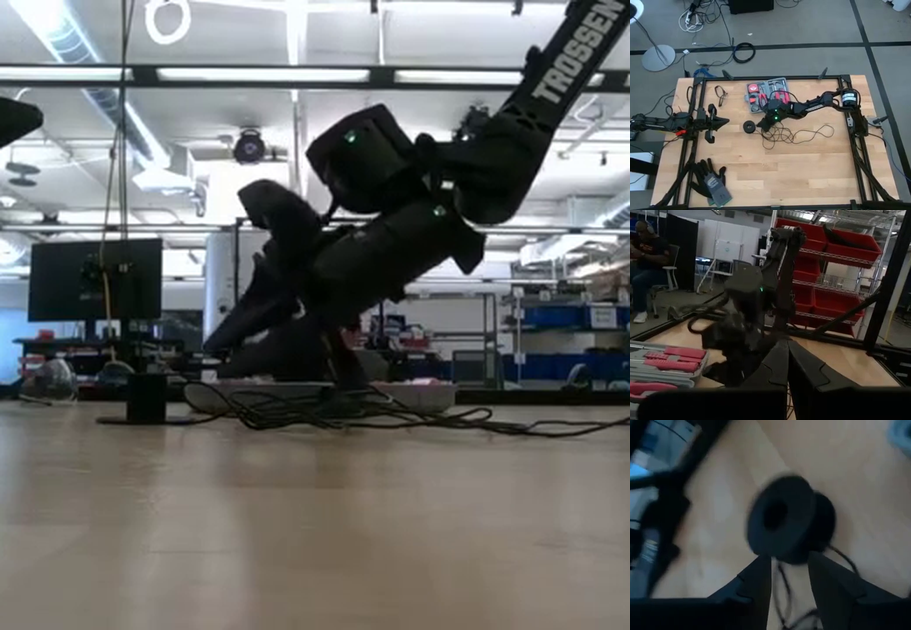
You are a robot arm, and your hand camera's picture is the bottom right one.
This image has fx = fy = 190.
Q: Fingertips: closer than 2.4 inches to the puck at pixel <787, 521>?
(A) Yes (B) No
A: (A) Yes
